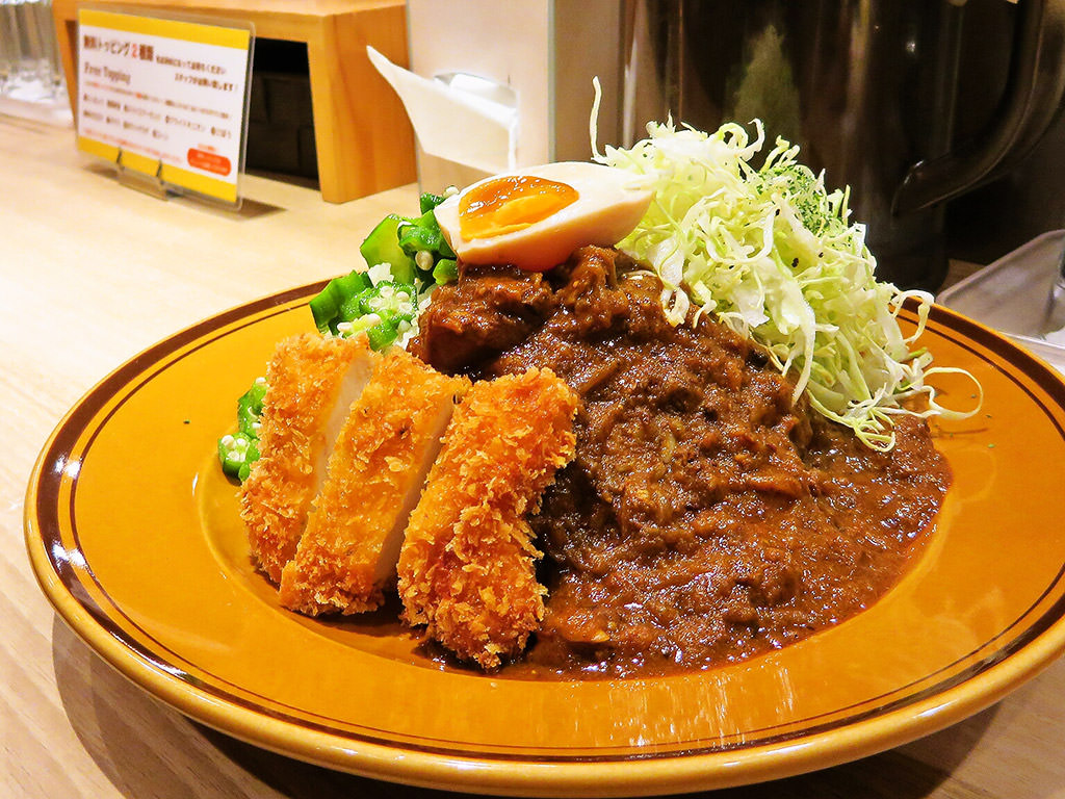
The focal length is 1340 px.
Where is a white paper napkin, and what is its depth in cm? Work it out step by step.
Pixel: (455, 120)
Opposite edges: (366, 53), (516, 160)
Span in pixels = sqrt((516 - 366)^2 + (160 - 53)^2) = 184 px
Real span: about 8.0 cm
Depth = focal length * real span / span in pixels = 1340 * 8.0 / 184 = 58.3 cm
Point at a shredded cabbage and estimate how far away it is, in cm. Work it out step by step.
Pixel: (778, 272)
Opposite edges: (592, 119), (963, 415)
Span in pixels = sqrt((963 - 592)^2 + (415 - 119)^2) = 475 px
Real span: about 14.6 cm
Depth = focal length * real span / span in pixels = 1340 * 14.6 / 475 = 41.2 cm
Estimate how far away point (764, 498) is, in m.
0.356
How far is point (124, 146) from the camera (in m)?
0.713
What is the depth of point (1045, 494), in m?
0.354
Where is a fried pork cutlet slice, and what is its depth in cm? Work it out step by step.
Pixel: (486, 517)
Opposite edges: (453, 651), (526, 371)
Span in pixels = sqrt((526 - 453)^2 + (651 - 371)^2) = 289 px
Real span: about 7.1 cm
Depth = focal length * real span / span in pixels = 1340 * 7.1 / 289 = 32.9 cm
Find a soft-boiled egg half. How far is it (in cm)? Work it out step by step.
Pixel: (542, 214)
Opposite edges: (442, 229), (651, 195)
Span in pixels = sqrt((651 - 442)^2 + (229 - 195)^2) = 212 px
Real span: about 5.9 cm
Depth = focal length * real span / span in pixels = 1340 * 5.9 / 212 = 37.3 cm
